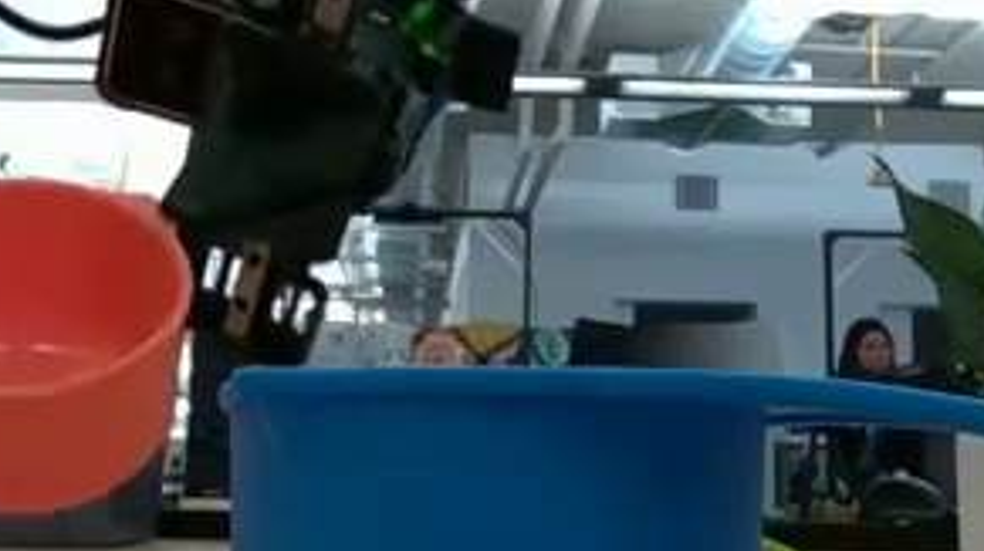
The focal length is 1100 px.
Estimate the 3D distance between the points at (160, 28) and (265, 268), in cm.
8.9
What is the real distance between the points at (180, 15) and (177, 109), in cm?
3.3
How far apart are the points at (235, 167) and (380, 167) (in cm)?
8.3
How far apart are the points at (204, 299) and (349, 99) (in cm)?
11.8
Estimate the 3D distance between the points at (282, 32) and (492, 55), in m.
0.14
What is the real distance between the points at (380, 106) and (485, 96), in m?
0.14
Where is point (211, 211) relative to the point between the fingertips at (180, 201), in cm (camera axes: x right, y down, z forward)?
0.7, 0.2, 0.4
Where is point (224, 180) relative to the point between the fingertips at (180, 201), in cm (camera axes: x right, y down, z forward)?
1.1, -0.6, 0.3
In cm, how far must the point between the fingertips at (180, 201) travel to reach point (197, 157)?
1.5
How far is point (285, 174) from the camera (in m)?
0.32
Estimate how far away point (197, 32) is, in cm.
37.6
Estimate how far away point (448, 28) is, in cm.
43.2
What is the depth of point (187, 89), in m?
0.39
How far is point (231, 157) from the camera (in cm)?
30.8
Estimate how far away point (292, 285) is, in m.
0.41
